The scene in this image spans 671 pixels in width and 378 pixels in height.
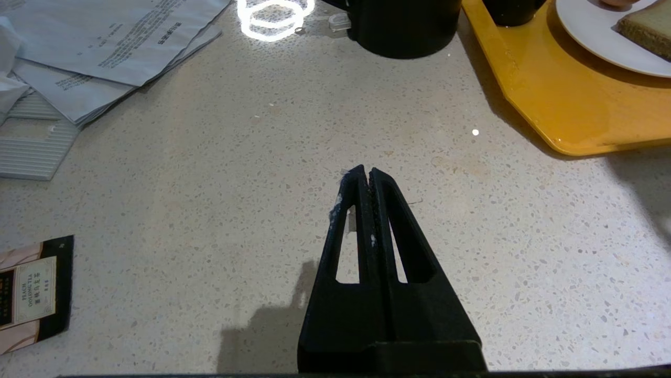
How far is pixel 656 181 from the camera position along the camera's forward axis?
1.015 feet

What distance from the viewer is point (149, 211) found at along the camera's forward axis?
0.324m

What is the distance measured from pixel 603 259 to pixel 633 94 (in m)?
0.204

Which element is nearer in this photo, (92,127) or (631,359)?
(631,359)

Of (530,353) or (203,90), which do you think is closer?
(530,353)

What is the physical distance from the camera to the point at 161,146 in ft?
1.187

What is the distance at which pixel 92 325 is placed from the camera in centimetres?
27.7

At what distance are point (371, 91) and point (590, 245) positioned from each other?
0.848 ft

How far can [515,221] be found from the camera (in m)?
0.299

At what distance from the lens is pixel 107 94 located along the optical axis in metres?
0.393

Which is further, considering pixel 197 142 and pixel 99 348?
pixel 197 142

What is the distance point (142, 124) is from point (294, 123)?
0.173 m

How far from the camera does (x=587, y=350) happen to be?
24.7 centimetres

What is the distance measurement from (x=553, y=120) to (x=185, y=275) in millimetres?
389

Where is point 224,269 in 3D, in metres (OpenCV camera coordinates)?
(-0.095, 0.067, 0.293)

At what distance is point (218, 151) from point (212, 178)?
0.110ft

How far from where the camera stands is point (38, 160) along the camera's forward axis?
360mm

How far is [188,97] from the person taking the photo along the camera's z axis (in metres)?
0.395

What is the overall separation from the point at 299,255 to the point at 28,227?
0.268 meters

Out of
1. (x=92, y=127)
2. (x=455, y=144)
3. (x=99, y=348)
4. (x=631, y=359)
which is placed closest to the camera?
(x=631, y=359)

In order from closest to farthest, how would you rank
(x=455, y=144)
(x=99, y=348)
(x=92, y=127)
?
1. (x=99, y=348)
2. (x=455, y=144)
3. (x=92, y=127)

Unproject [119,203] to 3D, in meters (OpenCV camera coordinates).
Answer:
(-0.212, 0.012, 0.331)

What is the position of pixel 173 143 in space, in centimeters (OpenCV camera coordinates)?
(-17.4, -5.2, 36.3)
